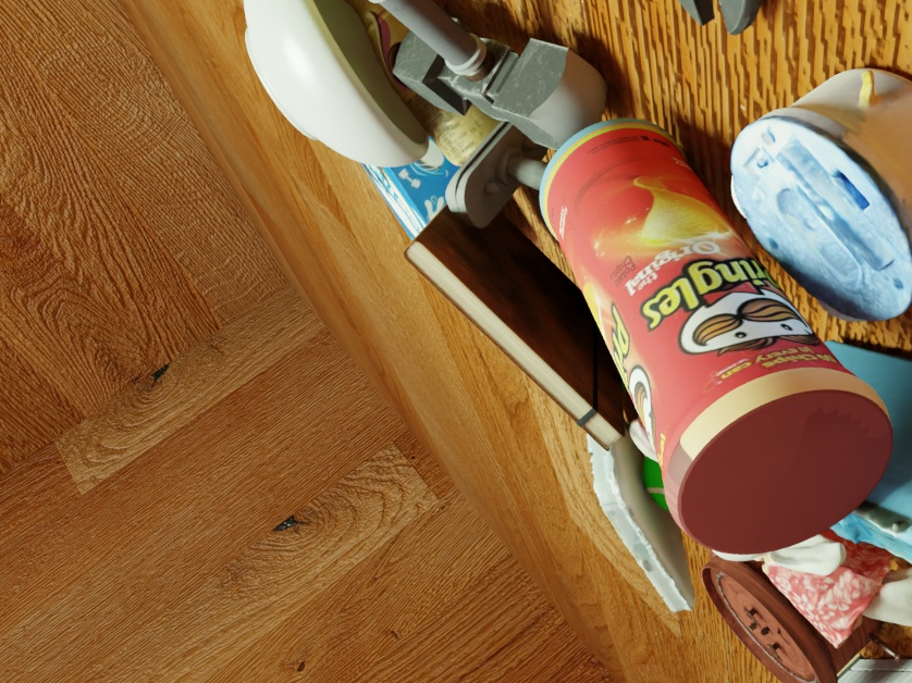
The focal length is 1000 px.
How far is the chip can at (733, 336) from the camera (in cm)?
44.3
